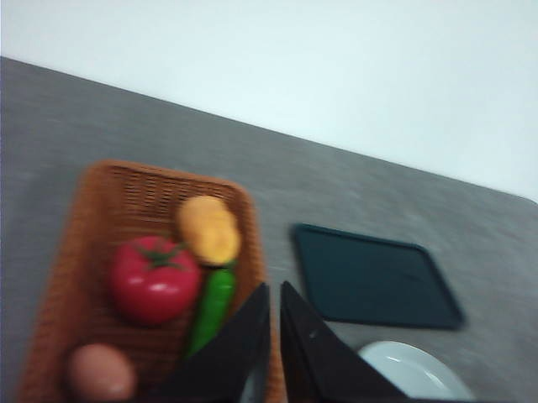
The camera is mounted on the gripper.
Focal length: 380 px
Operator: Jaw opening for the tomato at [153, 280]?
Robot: I'd estimate 8.1 cm.
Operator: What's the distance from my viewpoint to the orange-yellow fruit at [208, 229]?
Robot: Depth: 42.2 cm.
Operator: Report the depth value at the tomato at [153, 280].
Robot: 33.9 cm.
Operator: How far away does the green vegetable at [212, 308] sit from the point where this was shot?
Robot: It's 38.4 cm away.
